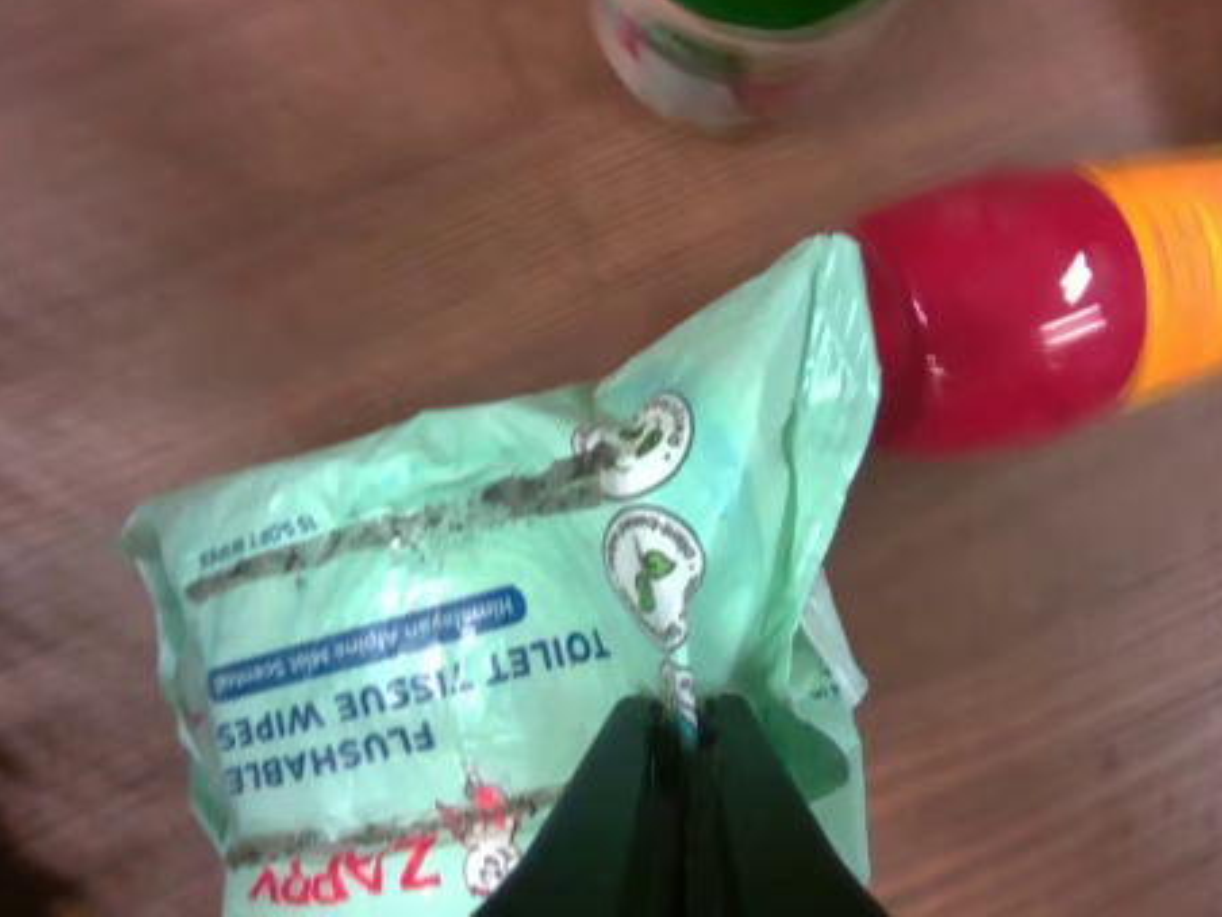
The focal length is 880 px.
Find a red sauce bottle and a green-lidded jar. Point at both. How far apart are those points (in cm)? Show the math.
Red sauce bottle: at (1082, 285), depth: about 17.5 cm
Green-lidded jar: at (734, 22), depth: about 16.2 cm
Gap in the image plane: about 8.4 cm
Depth gap = 17.5 - 16.2 = 1.3 cm
Distance = sqrt(gap in the image plane^2 + depth gap^2) = sqrt(8.4^2 + 1.3^2) = 8.5 cm
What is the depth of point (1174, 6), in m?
0.241
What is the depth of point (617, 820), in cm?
6.6
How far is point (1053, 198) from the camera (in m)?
0.180
